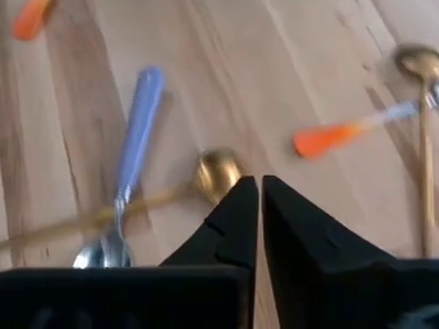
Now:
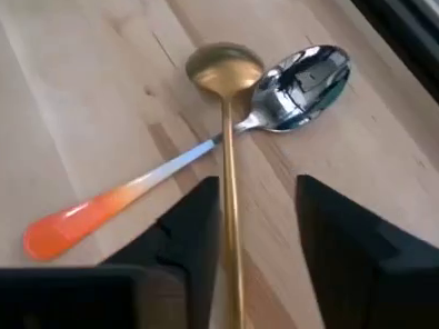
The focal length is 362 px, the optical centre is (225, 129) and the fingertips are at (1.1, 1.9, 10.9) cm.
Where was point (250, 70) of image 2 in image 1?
[438, 64]
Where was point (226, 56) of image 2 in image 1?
[422, 52]
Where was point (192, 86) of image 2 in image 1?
[395, 68]
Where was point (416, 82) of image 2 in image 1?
out of view
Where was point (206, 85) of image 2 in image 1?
[410, 69]
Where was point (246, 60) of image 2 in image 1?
[435, 57]
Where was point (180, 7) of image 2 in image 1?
[385, 15]
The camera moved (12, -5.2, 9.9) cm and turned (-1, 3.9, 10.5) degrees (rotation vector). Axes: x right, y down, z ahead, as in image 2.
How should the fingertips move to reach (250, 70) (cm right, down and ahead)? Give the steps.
Same point in image 1: (438, 64)
Lens distortion: small
Corrected for the turn = (438, 64) rotated by (1, -3.9, -10.5) degrees = (392, 25)
Parallax in x = 392 - 250 = 142 px
Pixels from centre = 392 - 225 = 167 px
Depth = (focal length * move right - pixels from centre * move ahead) / parallax = (362 * 12 - 167 * 9.9) / 142 = (4344 - 1653.3) / 142 = 2690.7 / 142 = 18.9 cm
Right of the camera = (x - centre x) * depth / focal length = (250 - 225) * 18.9 / 362 = 1.3 cm
Down from the camera = (y - centre y) * depth / focal length = (70 - 129) * 18.9 / 362 = -3.1 cm
From the fingertips = (right, down, depth) - fingertips = (1.3, -3.1, 18.9) - (1.1, 1.9, 10.9) = (0.2, -5.0, 8.0) cm
Would closing now pinch that exact spot? no
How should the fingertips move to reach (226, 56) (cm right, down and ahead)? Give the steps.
Same point in image 1: (422, 52)
Lens distortion: small
Corrected for the turn = (422, 52) rotated by (1, -3.9, -10.5) degrees = (375, 16)
Parallax in x = 375 - 226 = 149 px
Pixels from centre = 375 - 225 = 150 px
Depth = (focal length * move right - pixels from centre * move ahead) / parallax = (362 * 12 - 150 * 9.9) / 149 = (4344 - 1485) / 149 = 2859 / 149 = 19.2 cm
Right of the camera = (x - centre x) * depth / focal length = (226 - 225) * 19.2 / 362 = 0.1 cm
Down from the camera = (y - centre y) * depth / focal length = (56 - 129) * 19.2 / 362 = -3.9 cm
From the fingertips = (right, down, depth) - fingertips = (0.1, -3.9, 19.2) - (1.1, 1.9, 10.9) = (-1.0, -5.8, 8.3) cm
Would closing now pinch that exact spot? no
